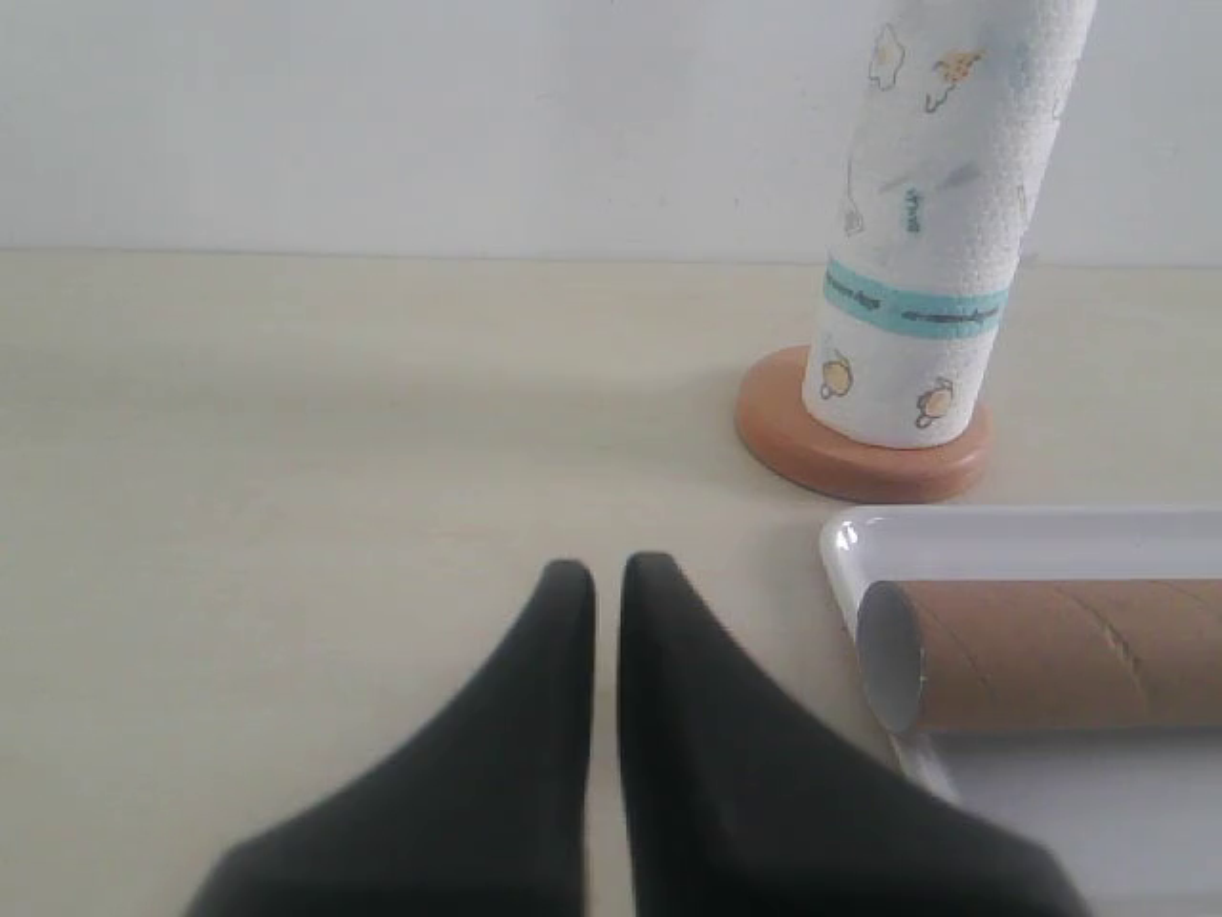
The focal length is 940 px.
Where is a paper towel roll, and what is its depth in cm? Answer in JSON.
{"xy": [969, 77], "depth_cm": 34.0}
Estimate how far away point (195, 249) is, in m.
0.666
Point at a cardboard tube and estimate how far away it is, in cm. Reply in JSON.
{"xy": [1083, 654], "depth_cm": 30.3}
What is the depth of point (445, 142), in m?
0.631
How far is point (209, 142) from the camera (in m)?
0.623
